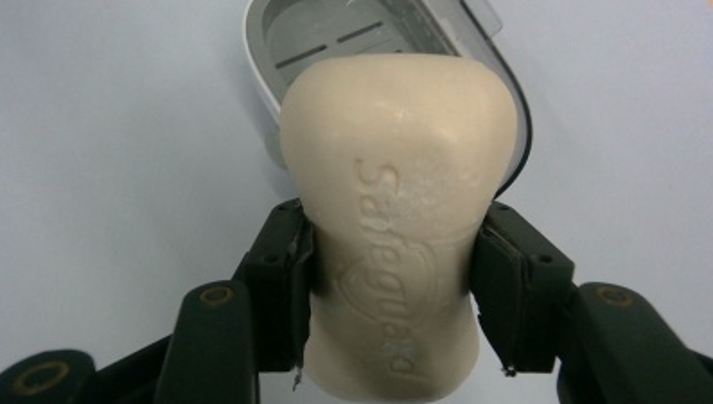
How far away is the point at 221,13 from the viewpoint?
20.7 centimetres

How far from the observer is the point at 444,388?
0.09 m

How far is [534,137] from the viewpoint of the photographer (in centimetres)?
20.9

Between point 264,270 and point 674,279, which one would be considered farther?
point 674,279

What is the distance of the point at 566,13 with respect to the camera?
217 millimetres

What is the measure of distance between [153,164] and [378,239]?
0.16 meters

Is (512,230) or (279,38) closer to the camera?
(512,230)

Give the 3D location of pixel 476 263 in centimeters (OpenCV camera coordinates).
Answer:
(2.7, 1.4, 8.8)

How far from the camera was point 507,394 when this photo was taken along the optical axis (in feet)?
0.64

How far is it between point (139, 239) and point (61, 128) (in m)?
0.07

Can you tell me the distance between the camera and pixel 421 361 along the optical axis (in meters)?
0.09

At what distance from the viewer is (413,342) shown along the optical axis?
3.42 inches

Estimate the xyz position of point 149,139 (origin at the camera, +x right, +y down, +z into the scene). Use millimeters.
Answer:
(-106, -32, 200)

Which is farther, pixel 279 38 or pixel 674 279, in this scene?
pixel 674 279

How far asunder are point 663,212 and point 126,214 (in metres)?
0.28

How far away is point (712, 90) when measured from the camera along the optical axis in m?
0.22

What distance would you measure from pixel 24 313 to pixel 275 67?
17.4cm

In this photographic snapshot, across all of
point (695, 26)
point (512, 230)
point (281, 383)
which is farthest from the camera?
point (695, 26)

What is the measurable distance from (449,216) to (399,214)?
0.01 meters

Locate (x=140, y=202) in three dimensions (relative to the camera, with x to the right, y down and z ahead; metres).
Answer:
(-0.109, 0.000, 0.197)

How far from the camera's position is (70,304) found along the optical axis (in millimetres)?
191

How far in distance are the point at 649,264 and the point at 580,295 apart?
0.18 metres

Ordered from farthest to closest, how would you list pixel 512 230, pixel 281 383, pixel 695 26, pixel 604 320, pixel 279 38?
pixel 695 26, pixel 281 383, pixel 279 38, pixel 512 230, pixel 604 320
